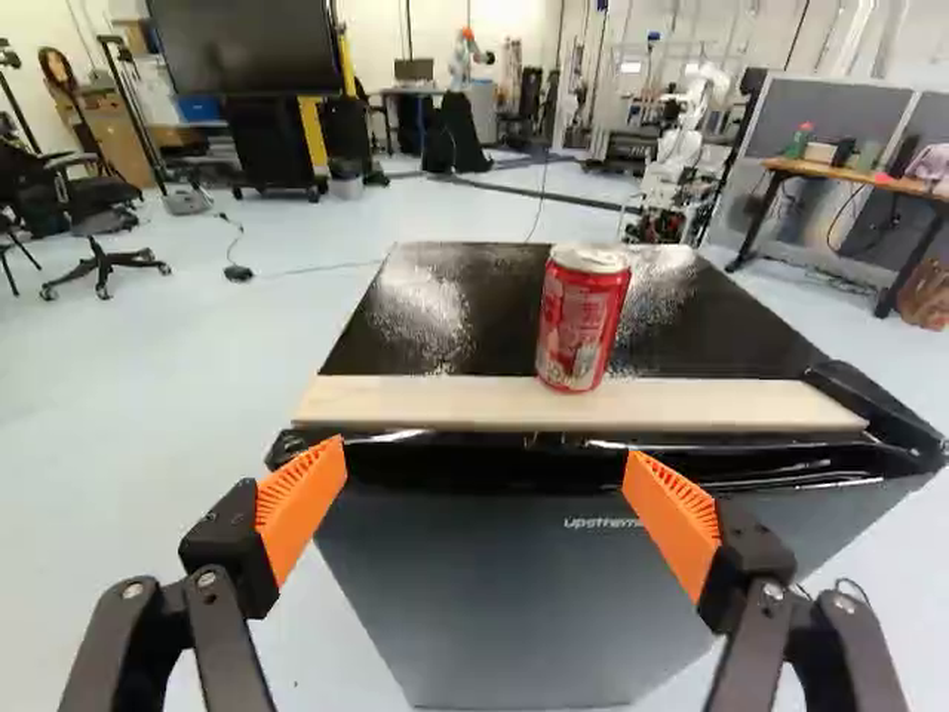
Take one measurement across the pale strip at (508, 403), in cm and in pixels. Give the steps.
Physical size: about 42.6 cm
Edge pixels: (301, 401), (846, 408)
Size in the image = sqrt((846 - 301)^2 + (408 - 401)^2) = 545 px
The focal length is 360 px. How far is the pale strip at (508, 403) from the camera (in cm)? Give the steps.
Depth = focal length * physical size / size in the image = 360 * 42.6 / 545 = 28.1 cm
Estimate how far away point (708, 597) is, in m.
0.116
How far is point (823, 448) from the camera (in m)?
0.252
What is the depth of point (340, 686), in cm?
72.0
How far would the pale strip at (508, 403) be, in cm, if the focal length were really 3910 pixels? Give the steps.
Depth = focal length * physical size / size in the image = 3910 * 42.6 / 545 = 305.6 cm
